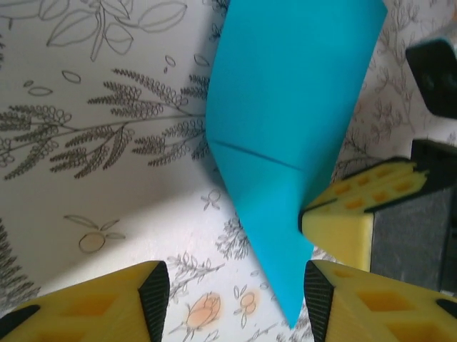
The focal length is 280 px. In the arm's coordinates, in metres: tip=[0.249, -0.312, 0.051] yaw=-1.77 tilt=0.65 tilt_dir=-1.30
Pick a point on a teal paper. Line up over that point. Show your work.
Teal paper: pixel (293, 60)
Going straight down, the gripper lands at: (190, 237)
Gap right in the image ≈ 0.055 m
Gap up in the image ≈ 0.080 m
Image right, in the arm's axes = (cos(yaw), sin(yaw)) = (cos(-1.77), sin(-1.77)) = (-0.198, -0.980)
Image up, in the arm's axes = (-sin(yaw), cos(yaw)) = (0.980, -0.198)
Move = gap right * image right + gap up * image up = 0.055 * (-0.198, -0.980) + 0.080 * (0.980, -0.198) = (0.068, -0.070) m
Target = tip + move = (0.249, -0.312) + (0.068, -0.070) = (0.317, -0.382) m
Distance to move = sqrt(0.068^2 + (-0.070)^2) = 0.098 m
Lined up to begin with (within 0.02 m)? 0.098 >= 0.02, so no
